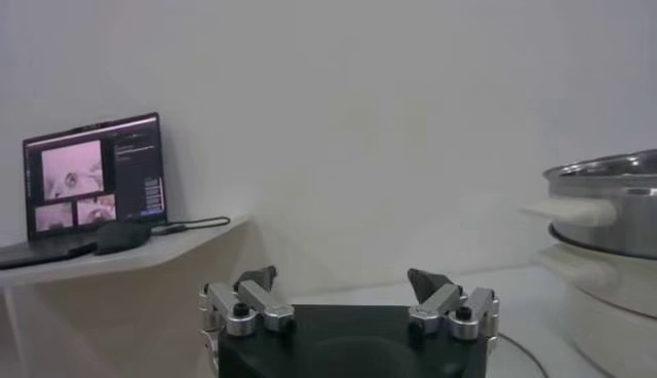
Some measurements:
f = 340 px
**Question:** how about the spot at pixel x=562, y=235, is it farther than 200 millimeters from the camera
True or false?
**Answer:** True

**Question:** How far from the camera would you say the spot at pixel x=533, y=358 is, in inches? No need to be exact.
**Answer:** The camera is 16 inches from the spot at pixel x=533, y=358.

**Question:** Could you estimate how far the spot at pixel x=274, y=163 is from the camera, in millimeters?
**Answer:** That's 755 millimeters.

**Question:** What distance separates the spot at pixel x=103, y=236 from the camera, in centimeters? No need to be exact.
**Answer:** Around 48 centimeters.

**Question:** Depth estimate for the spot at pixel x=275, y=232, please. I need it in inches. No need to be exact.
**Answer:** Estimated at 30 inches.

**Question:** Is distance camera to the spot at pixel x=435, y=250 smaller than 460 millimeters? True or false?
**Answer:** False

